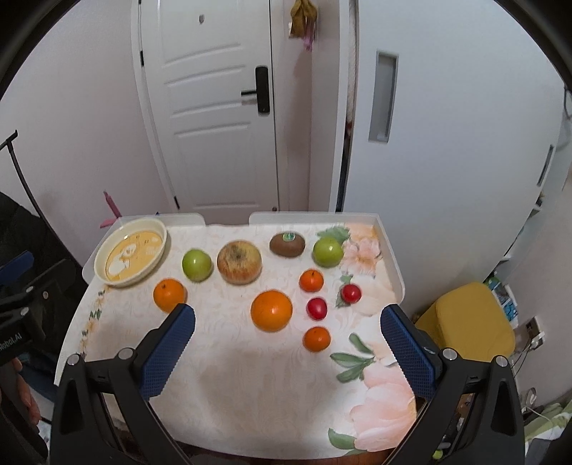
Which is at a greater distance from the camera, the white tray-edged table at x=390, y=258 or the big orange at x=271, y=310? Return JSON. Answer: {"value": "white tray-edged table"}
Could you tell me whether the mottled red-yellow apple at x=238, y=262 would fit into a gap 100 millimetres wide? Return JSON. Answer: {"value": true}
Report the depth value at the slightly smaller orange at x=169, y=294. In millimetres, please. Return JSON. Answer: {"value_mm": 302}
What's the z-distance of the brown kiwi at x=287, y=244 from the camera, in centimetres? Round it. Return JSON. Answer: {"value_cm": 39}
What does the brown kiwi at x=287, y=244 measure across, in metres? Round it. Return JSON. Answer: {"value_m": 0.07}
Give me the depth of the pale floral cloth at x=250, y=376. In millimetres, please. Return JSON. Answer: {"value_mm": 253}
